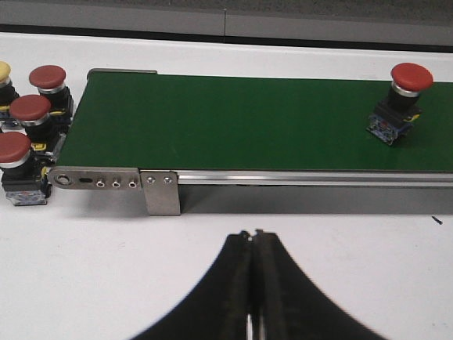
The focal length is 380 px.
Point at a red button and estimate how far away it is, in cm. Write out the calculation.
Position in the image: (412, 77)
Edges: (392, 77), (432, 77)
Span in pixels = 432 - 392 = 40 px
True span ≈ 3.7 cm
Depth = focal length * true span / span in pixels = 380 * 3.7 / 40 = 35.1 cm
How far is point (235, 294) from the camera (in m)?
0.082
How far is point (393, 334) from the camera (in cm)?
33.8
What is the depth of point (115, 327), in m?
0.326
